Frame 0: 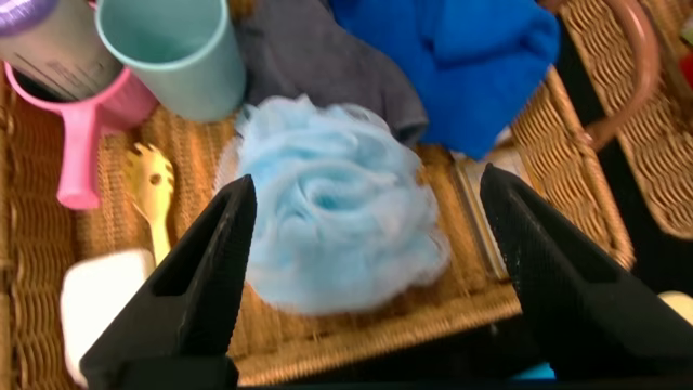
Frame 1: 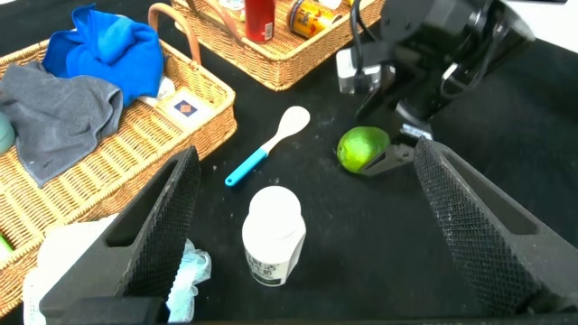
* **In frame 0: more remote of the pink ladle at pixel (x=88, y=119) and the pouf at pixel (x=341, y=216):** the pink ladle
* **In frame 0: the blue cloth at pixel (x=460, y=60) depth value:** 9.8 inches
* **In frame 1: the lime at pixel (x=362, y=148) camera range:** 15.0 inches
